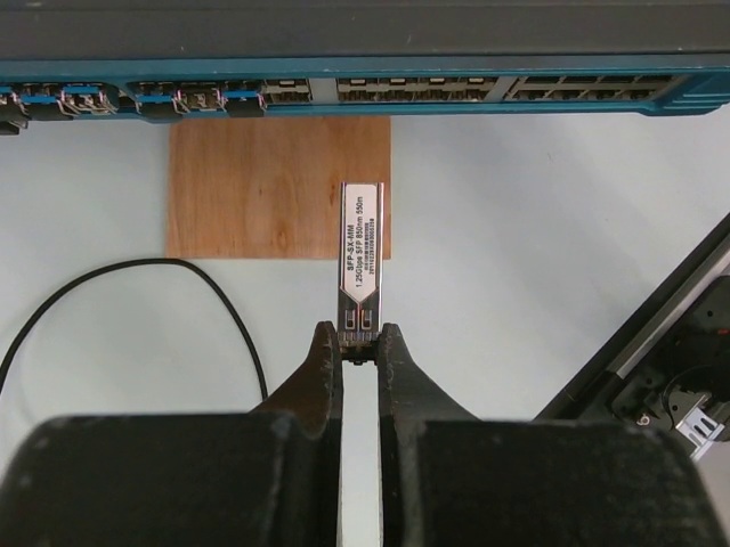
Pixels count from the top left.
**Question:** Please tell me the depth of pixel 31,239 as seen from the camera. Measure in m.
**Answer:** Estimated at 0.429 meters.

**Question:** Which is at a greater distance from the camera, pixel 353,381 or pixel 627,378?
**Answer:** Pixel 627,378 is more distant.

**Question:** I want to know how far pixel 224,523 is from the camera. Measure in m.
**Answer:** Roughly 0.030 meters from the viewpoint.

